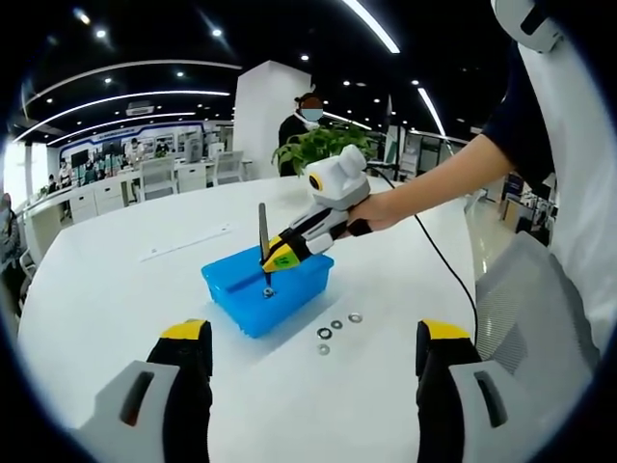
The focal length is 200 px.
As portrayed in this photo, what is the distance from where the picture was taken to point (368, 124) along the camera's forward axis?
4.938 meters

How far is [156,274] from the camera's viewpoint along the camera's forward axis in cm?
29.4

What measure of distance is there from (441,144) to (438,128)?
0.452 meters

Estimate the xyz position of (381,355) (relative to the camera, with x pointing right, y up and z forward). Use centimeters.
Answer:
(8.2, -14.8, 20.2)

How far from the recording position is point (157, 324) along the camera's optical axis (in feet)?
0.646

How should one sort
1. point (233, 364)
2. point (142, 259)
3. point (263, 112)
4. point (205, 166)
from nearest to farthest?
1. point (233, 364)
2. point (142, 259)
3. point (205, 166)
4. point (263, 112)

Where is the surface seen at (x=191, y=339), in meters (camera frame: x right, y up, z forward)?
(-0.057, -0.050, 0.073)

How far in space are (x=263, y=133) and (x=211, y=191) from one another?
7.985 feet

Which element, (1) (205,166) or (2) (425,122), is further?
(2) (425,122)

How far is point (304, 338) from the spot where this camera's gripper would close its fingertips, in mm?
133

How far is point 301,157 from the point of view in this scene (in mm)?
719

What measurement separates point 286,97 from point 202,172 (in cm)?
195.8

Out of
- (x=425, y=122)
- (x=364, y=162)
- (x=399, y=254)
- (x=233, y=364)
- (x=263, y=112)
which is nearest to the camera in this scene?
(x=233, y=364)

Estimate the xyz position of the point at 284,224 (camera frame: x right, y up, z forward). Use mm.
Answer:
(-78, 21, 566)

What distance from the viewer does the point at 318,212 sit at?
0.300 metres

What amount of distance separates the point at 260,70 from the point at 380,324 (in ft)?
12.703

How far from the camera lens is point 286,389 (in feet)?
0.520

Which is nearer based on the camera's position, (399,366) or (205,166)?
(399,366)

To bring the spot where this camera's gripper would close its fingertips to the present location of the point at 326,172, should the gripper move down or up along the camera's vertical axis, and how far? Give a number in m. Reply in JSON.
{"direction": "up", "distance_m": 0.134}

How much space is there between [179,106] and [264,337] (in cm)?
626.6

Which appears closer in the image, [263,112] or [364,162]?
[364,162]

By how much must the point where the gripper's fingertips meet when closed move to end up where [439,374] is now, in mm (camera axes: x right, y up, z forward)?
(47, 1, -61)

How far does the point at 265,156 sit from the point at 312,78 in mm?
2121

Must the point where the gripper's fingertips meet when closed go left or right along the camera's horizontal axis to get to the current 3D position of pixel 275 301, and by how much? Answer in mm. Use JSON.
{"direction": "left", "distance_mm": 47}

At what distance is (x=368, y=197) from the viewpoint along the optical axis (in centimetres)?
27.6

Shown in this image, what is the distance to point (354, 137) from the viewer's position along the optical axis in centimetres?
72.6

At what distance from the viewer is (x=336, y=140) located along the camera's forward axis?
0.706m
